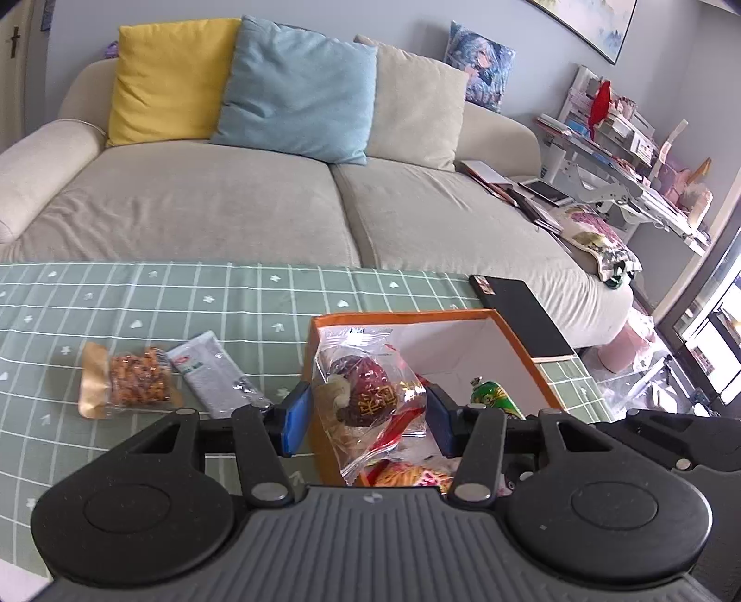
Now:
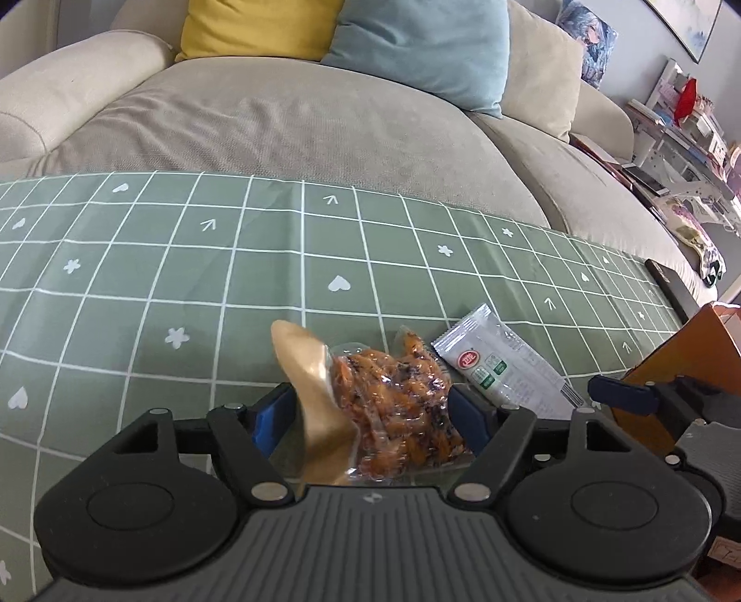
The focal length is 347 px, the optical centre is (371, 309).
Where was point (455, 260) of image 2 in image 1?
[213, 305]
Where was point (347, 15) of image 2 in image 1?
[228, 96]
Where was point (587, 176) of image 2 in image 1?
[441, 204]
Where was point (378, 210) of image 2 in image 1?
[179, 277]
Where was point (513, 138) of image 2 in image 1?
[360, 184]
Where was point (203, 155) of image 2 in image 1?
[99, 247]
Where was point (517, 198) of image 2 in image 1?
[319, 244]
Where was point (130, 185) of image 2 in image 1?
[57, 272]
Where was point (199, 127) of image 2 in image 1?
[99, 226]
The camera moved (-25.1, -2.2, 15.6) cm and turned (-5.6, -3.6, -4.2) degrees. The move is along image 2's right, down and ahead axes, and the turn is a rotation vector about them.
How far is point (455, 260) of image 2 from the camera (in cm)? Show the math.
Match in image 1: (213, 305)
Lens distortion: too large to triangulate
Depth by eye ≈ 27.8 cm
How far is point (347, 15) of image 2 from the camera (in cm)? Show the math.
Match in image 1: (228, 96)
Lens distortion: too large to triangulate
Depth by eye ≈ 57.4 cm
